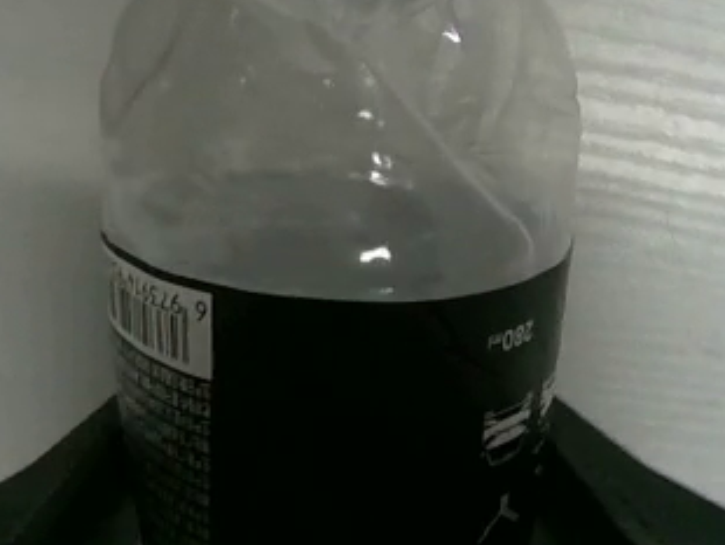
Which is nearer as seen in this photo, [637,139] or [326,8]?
[326,8]

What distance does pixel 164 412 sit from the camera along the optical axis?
0.345 ft

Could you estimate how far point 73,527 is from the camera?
104 millimetres

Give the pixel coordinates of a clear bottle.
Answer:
(337, 408)

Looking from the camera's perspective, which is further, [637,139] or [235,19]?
[637,139]

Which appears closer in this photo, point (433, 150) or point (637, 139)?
point (433, 150)

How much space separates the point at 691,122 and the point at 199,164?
0.087m

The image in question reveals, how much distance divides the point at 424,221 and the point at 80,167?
3.24 inches

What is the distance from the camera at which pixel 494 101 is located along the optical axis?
3.94 inches

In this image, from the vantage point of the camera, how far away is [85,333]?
160mm

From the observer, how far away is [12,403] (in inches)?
6.43

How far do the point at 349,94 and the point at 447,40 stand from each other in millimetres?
12

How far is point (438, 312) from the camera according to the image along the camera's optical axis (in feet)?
0.316

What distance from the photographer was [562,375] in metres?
0.155

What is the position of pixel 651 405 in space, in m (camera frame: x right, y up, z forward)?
(0.048, -0.022, 0.155)

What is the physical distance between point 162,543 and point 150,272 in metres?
0.036

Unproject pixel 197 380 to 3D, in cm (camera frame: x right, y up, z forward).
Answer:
(-1.8, -1.2, 10.0)

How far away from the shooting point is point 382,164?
0.092 metres
